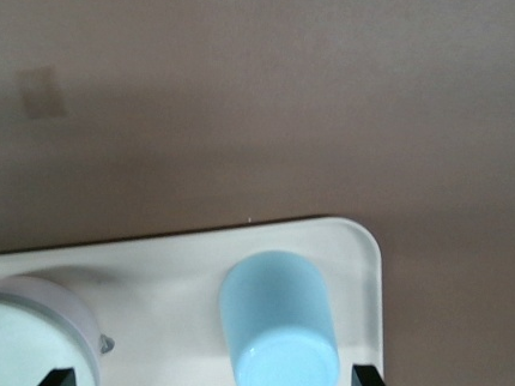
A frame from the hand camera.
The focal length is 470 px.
1. Locate the tray near (x=159, y=277) first; is the cup on its left or right side in the image?
Right.
2. Would a 0.1 m forward shift leave the gripper's fingertips beyond the cup? (Y/N)
Y.
